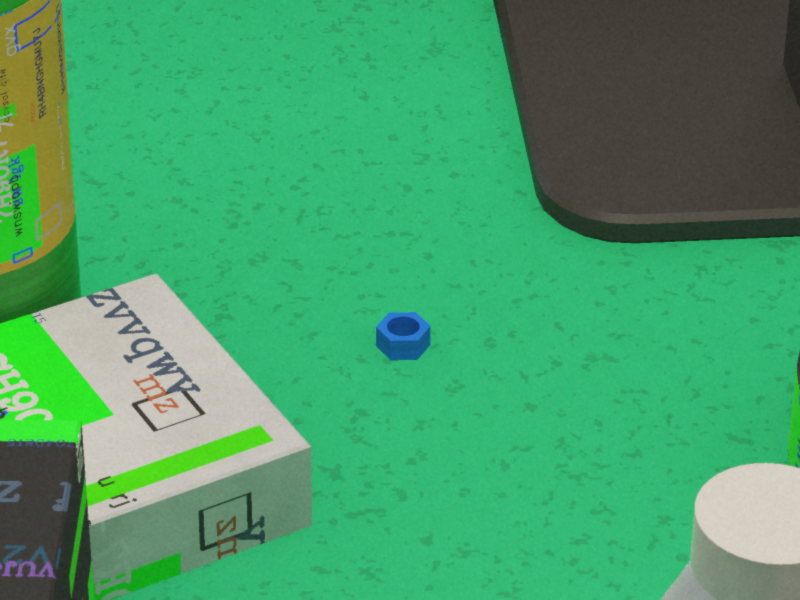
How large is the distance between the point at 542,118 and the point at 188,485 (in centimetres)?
21.4

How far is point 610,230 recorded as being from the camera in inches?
32.83

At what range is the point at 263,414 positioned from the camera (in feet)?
2.394

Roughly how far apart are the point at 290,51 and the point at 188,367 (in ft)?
0.662

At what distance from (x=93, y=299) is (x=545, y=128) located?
0.166 m

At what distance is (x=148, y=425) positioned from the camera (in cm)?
72.6

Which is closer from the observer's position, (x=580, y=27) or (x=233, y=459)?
(x=233, y=459)

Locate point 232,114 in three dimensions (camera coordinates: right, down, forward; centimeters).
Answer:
(-5.1, -5.6, 89.2)

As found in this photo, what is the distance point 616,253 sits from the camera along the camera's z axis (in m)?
0.834

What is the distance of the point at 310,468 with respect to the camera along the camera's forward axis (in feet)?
2.378

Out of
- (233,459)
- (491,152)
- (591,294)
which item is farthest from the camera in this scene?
(491,152)

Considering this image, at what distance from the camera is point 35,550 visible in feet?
2.059

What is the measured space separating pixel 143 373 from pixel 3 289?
0.046m

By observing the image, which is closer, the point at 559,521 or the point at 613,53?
the point at 559,521

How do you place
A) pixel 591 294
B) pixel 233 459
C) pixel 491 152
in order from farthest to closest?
pixel 491 152
pixel 591 294
pixel 233 459

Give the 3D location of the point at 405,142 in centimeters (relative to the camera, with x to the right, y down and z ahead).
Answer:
(0.2, -4.7, 88.0)

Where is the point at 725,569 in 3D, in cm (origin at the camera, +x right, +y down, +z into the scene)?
(6.2, 5.1, 55.8)

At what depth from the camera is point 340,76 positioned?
0.910m

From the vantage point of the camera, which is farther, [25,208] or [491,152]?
[491,152]

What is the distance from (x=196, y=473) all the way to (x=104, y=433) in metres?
0.028

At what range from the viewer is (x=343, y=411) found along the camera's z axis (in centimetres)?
77.5

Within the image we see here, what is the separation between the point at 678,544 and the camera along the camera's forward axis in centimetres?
73.2

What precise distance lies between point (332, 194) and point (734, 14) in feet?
0.501
